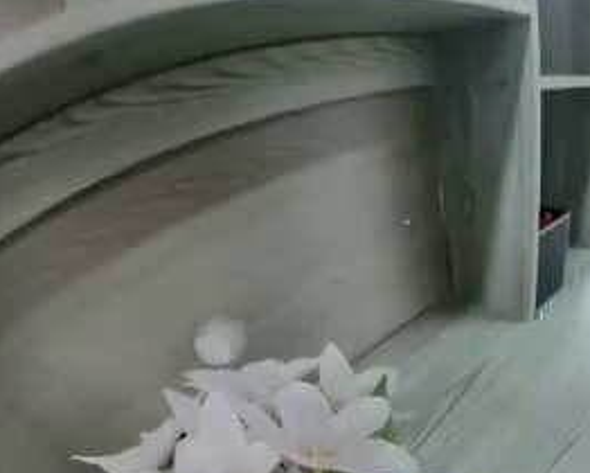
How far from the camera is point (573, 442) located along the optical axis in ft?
0.607

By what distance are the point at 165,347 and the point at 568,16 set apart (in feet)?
2.104

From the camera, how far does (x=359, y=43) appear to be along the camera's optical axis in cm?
29.9

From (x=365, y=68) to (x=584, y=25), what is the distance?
0.359 metres

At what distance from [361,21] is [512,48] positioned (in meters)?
0.136

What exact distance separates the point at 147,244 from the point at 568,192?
0.586 m

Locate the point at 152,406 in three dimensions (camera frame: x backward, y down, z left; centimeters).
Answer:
(-29.9, 14.2, 13.8)

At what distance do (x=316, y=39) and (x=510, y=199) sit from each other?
239 mm

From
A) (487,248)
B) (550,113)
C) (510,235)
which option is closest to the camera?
(510,235)

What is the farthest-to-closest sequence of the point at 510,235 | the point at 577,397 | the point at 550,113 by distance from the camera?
1. the point at 550,113
2. the point at 510,235
3. the point at 577,397

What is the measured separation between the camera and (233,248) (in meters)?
0.315

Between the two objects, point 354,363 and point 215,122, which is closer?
point 215,122

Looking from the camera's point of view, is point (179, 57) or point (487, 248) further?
point (487, 248)

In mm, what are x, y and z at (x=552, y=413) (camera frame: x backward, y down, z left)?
(-220, 160, -227)

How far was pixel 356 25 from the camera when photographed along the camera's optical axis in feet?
0.869

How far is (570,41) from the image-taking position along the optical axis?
14.86 inches

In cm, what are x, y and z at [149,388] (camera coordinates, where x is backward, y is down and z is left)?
(-29.7, 12.3, 13.5)

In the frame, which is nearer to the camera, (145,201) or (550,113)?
(145,201)

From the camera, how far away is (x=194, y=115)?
0.879ft

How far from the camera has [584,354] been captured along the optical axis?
258 mm

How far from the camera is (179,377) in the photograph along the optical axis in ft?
1.011

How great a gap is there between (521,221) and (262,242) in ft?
0.857

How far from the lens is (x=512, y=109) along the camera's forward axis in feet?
0.909
